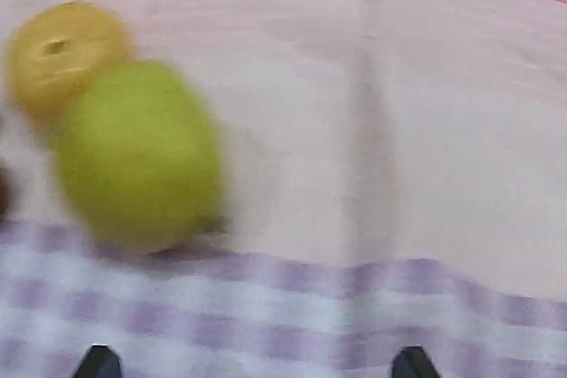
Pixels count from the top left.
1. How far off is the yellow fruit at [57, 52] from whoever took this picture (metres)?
0.197 metres.
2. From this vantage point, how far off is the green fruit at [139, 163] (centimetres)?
14.5 centimetres.
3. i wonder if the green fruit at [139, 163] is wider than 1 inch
Yes.
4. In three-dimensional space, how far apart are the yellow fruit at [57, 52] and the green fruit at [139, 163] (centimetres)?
9.9 centimetres.
